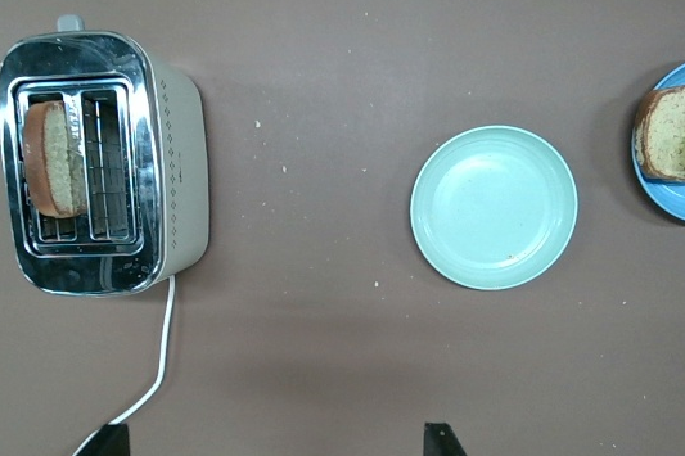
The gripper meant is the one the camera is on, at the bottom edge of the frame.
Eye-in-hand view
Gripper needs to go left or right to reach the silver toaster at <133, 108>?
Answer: left
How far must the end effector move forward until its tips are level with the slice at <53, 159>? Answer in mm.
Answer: 276
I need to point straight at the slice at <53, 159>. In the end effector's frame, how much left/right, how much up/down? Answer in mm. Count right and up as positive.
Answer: -213, 113
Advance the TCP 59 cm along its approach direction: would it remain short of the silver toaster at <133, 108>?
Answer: no
